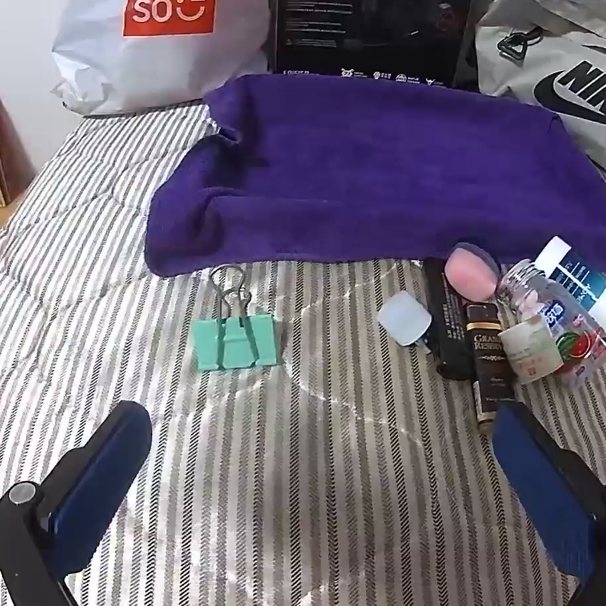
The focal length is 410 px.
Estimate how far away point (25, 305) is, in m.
0.22
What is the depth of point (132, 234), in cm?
26.5
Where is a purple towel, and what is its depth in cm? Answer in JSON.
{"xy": [315, 167], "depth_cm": 31.0}
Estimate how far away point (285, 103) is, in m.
0.36
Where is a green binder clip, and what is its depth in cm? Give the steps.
Pixel: (227, 341)
Edge pixels: (194, 322), (263, 313)
Size in the image = √((263 - 194)² + (322 - 313)²) = 70 px
True size ≈ 3.6 cm
Distance from the camera = focal length · true size / size in the image = 410 · 3.6 / 70 = 21.1 cm
